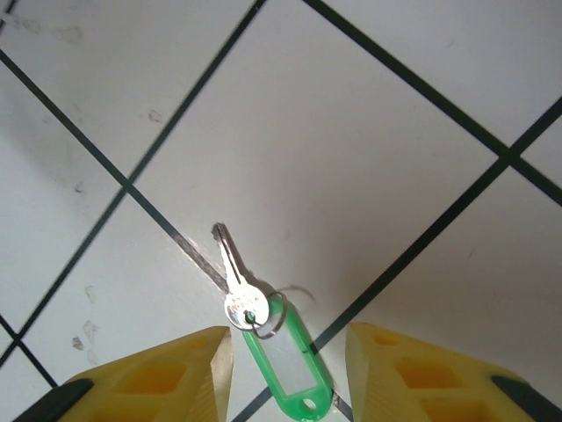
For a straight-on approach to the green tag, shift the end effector 0.3 centimetres right and 4.0 centimetres down.
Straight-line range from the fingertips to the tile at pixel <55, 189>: 13.0 centimetres.
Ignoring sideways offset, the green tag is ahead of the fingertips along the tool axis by 2.1 centimetres.
